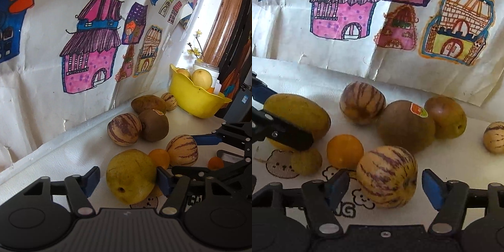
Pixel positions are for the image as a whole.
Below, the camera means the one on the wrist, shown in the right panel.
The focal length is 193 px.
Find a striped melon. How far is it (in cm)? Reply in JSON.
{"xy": [387, 176], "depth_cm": 13.9}
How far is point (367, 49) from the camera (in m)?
0.22
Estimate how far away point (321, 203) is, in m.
0.07
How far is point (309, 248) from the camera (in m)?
0.04
